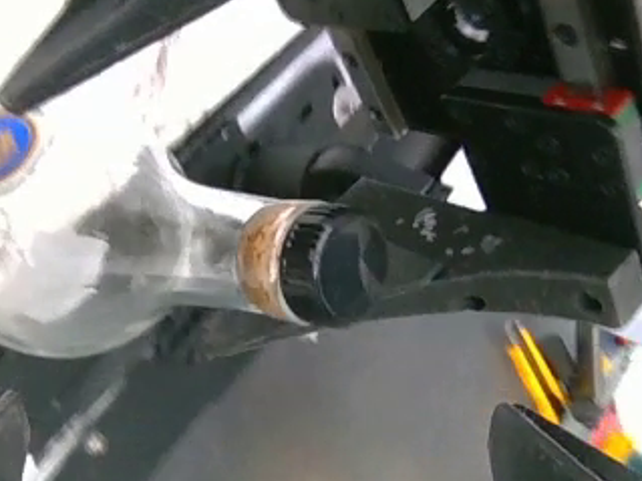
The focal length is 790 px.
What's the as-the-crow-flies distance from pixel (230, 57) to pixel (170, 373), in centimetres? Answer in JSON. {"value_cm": 19.1}
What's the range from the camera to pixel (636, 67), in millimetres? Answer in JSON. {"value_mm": 174}
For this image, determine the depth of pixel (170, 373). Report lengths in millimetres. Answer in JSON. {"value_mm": 457}
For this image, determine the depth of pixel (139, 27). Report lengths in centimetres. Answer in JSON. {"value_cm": 17.0}
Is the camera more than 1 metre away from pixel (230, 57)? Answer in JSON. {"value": false}
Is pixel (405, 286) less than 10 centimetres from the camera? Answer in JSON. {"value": false}
